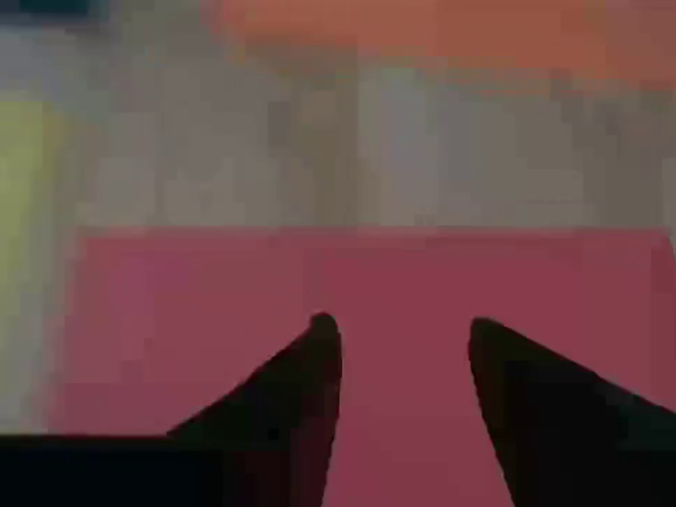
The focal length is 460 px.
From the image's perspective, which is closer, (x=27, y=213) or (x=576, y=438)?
(x=576, y=438)

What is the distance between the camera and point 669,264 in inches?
9.01

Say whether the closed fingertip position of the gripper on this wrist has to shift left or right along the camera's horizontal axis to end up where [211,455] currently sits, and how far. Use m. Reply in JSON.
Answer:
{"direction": "left", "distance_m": 0.026}

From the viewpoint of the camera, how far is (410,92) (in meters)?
0.251

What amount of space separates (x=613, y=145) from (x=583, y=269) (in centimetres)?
8.2

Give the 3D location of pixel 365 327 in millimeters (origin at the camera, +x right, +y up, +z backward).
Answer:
(13, -33, -205)

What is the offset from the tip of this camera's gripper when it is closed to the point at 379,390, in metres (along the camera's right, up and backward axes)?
(0.002, -0.039, -0.088)

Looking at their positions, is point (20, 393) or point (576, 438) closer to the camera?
point (576, 438)

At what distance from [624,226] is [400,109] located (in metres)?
0.135

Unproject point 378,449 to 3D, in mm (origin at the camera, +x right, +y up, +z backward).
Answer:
(17, -82, -188)

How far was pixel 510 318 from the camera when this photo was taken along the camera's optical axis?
21.3cm

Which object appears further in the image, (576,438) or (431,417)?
(431,417)

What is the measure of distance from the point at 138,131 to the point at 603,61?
0.273 meters

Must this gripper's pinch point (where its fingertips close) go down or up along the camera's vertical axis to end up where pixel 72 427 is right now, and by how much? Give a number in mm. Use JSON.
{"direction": "down", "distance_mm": 48}

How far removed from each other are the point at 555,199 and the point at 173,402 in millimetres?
208

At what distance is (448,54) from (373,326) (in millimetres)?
168

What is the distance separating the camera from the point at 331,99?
0.797 feet

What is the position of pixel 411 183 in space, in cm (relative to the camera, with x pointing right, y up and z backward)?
(3.8, 3.5, -23.1)

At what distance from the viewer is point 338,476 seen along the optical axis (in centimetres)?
18.3

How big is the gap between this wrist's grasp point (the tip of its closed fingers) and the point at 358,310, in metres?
0.100

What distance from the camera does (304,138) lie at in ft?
0.765

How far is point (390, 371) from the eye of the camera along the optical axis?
200 mm

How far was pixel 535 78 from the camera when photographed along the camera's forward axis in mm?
265

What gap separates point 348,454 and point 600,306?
142 mm

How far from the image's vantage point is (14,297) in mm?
195
